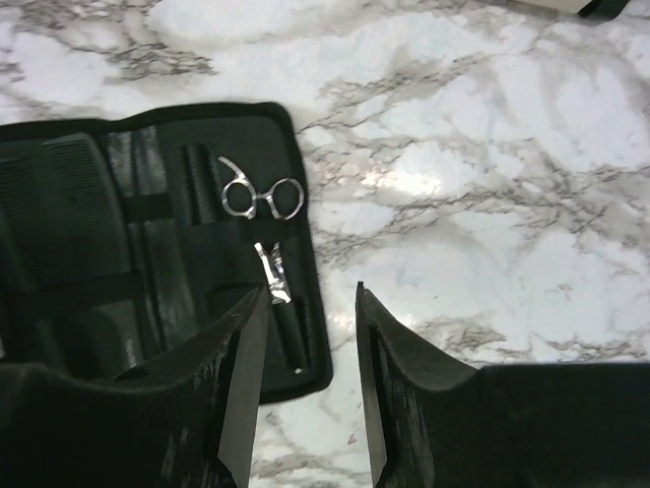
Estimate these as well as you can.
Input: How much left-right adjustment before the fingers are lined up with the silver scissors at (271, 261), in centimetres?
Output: 3 centimetres to the left.
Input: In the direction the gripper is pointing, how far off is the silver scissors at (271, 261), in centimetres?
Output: 9 centimetres.
